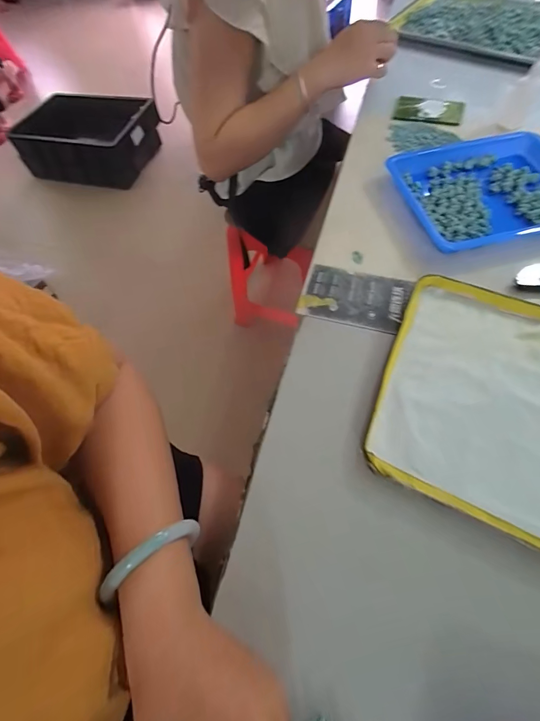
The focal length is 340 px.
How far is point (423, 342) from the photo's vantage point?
30.5 centimetres

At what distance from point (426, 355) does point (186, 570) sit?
0.25 metres

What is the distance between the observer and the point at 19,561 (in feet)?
0.60

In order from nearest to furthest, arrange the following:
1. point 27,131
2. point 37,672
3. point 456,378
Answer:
point 37,672
point 456,378
point 27,131

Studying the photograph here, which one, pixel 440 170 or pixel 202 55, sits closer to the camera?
pixel 440 170

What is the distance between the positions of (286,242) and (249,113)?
0.34m

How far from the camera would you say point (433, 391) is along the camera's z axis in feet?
0.96

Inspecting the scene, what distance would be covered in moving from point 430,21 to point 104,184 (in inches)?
64.19

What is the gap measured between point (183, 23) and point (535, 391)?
65.4cm

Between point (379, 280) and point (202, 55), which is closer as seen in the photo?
point (379, 280)

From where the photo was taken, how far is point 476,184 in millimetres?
384

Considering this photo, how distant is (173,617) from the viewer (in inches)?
8.79

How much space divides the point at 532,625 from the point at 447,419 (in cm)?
13.0

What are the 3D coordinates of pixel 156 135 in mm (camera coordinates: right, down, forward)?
(-571, -1171, 1600)

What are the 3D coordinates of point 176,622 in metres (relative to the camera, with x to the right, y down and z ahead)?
(-0.052, 0.144, 0.222)

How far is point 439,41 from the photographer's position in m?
0.54

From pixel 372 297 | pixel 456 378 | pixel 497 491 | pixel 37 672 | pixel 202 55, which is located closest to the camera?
pixel 37 672

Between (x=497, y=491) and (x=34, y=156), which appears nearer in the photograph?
(x=497, y=491)

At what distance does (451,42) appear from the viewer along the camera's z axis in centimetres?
53.2

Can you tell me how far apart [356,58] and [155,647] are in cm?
66.2

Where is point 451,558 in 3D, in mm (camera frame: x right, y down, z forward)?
(129, 133, 258)

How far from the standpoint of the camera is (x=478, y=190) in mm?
380

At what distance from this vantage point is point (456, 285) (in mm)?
315
